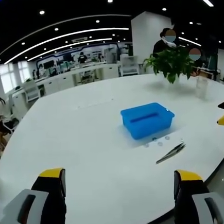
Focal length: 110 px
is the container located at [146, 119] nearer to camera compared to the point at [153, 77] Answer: yes
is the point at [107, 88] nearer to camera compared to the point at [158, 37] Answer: yes
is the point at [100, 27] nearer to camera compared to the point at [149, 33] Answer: no
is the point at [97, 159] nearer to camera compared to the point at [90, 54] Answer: yes
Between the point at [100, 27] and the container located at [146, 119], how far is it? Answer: 4.97 metres
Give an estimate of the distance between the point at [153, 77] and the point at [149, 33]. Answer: 2.55 metres
